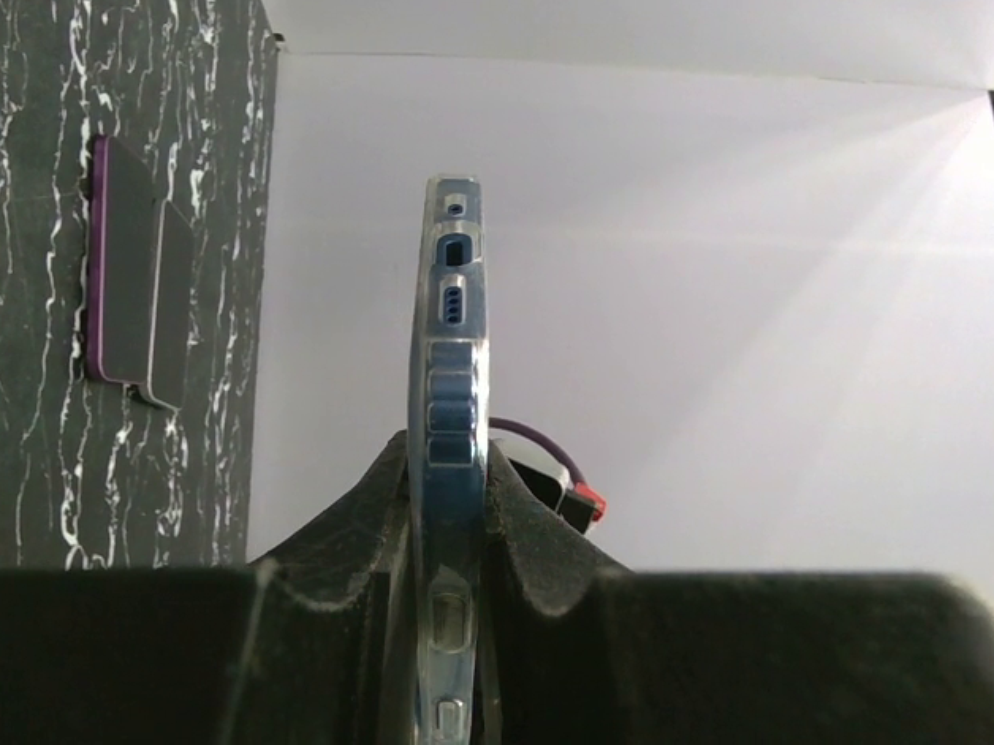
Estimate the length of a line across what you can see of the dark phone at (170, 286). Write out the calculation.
Real size ≈ 14.7 cm
Endpoints: (161, 404), (176, 209)
Size in the image = √((176 − 161)² + (404 − 209)²) = 196 px
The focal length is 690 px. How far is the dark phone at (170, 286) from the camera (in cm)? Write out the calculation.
Distance = focal length × real size ÷ size in the image = 690 × 14.7 ÷ 196 = 51.8 cm
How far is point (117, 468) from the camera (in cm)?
43.5
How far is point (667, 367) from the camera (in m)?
0.83
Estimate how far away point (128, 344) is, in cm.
42.5
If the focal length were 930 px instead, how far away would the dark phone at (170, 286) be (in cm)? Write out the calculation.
Distance = focal length × real size ÷ size in the image = 930 × 14.7 ÷ 196 = 69.8 cm
